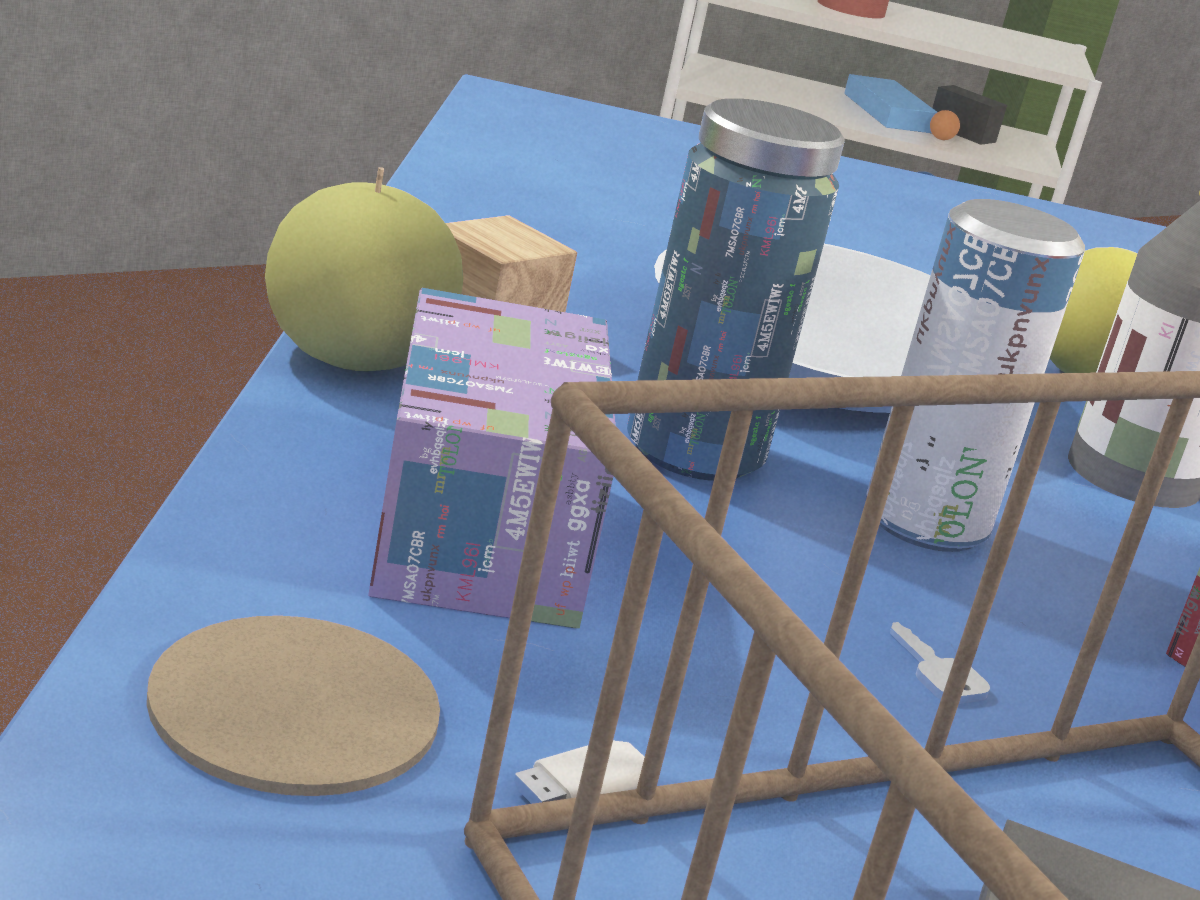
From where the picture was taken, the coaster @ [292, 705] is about fifty-three centimetres away.
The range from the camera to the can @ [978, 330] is sixty-seven centimetres.
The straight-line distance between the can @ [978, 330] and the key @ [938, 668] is thirteen centimetres.
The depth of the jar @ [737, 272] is sixty-nine centimetres.
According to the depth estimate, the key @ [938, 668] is sixty-three centimetres from the camera.
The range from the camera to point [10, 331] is two hundred seventy-eight centimetres.
